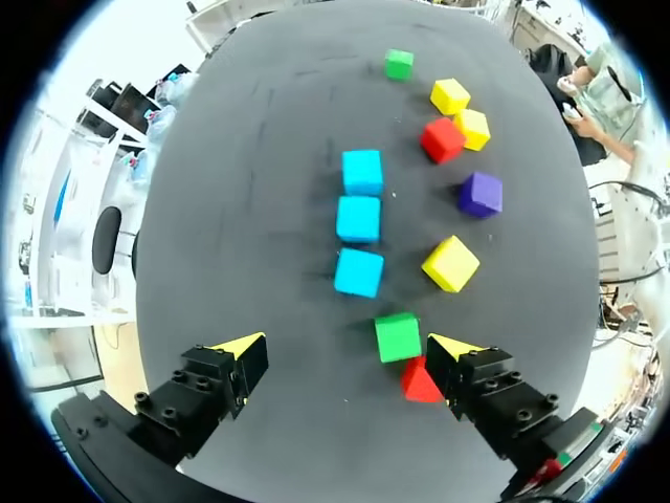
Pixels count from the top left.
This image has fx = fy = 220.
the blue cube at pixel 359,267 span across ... 3.1 cm
